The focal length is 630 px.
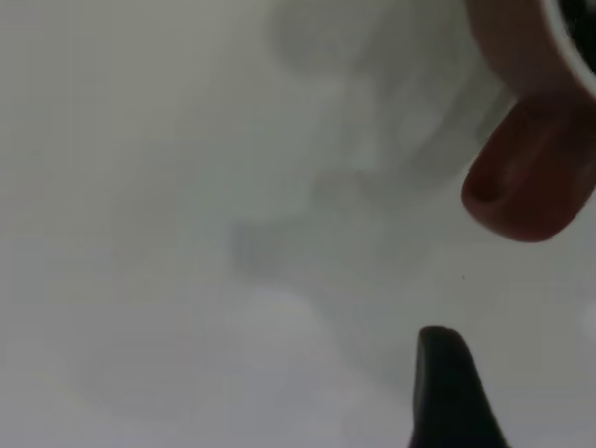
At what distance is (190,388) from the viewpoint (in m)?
0.209

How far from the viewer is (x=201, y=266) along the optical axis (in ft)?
0.650

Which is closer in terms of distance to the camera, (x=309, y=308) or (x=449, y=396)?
(x=449, y=396)

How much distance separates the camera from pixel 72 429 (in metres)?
0.219

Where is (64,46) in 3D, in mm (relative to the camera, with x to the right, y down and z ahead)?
(-68, -52, 190)

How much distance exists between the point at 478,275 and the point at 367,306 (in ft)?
0.113

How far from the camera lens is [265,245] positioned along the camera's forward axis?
193 mm

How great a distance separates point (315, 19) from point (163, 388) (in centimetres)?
12.6

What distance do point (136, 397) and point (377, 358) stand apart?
0.266 ft

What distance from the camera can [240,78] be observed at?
18.2cm

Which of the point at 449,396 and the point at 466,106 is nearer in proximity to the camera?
the point at 449,396

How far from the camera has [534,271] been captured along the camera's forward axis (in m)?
0.186

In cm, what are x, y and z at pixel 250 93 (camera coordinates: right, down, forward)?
(-1.4, -3.7, 18.3)

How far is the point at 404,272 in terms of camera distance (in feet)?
0.624

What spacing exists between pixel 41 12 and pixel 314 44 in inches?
3.17

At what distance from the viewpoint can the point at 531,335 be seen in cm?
19.1

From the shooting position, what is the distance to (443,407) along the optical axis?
3.71 inches

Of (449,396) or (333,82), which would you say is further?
(333,82)

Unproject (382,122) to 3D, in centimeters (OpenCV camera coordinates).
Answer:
(2.4, -2.9, 17.9)

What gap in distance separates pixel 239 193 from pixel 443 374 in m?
0.102
